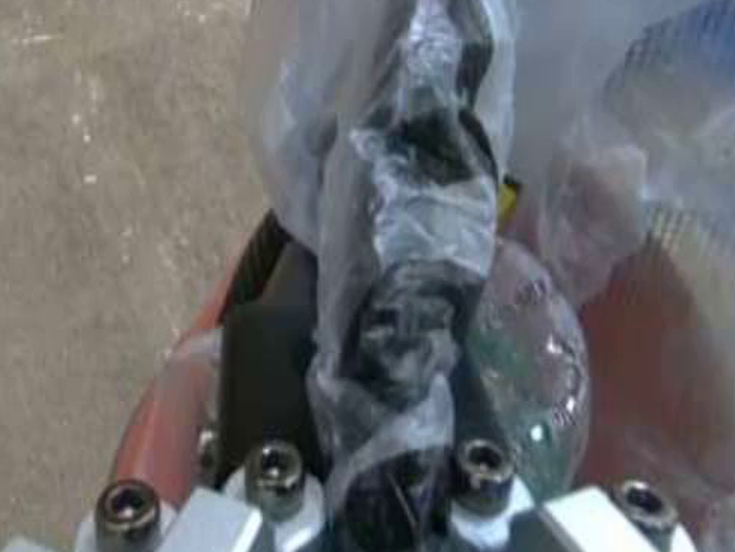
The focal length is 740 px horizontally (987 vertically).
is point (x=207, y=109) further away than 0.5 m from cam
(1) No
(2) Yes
2
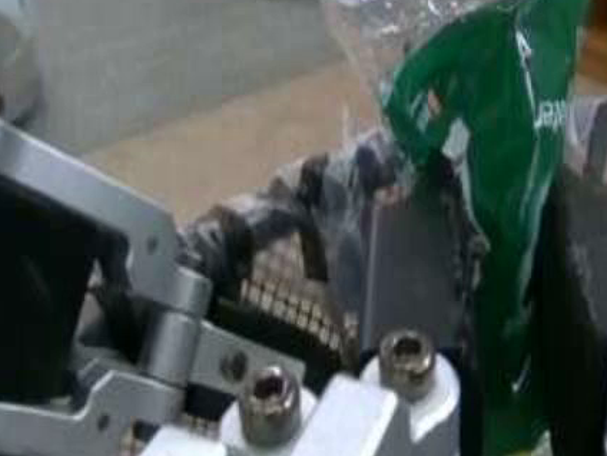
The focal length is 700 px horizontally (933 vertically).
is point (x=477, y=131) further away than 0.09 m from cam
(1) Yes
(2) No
1
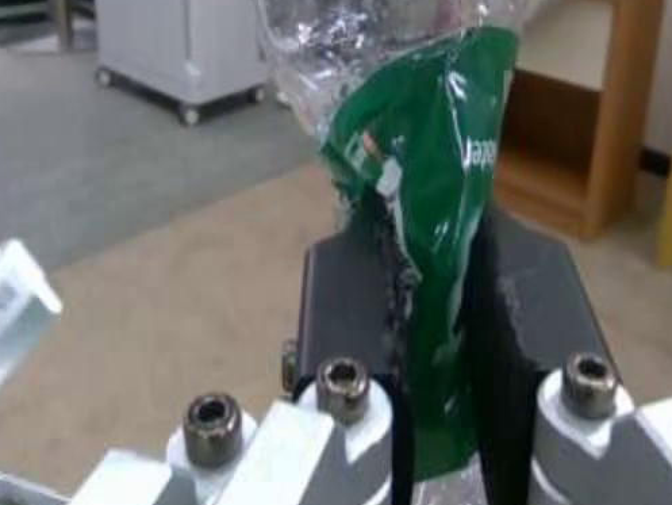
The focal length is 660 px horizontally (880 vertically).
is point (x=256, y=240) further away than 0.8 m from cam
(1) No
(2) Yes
2
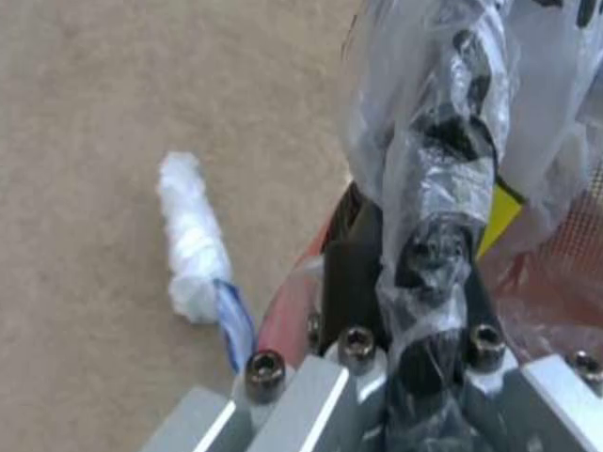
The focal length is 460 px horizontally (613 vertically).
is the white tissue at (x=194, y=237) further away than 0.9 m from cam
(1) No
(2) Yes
1
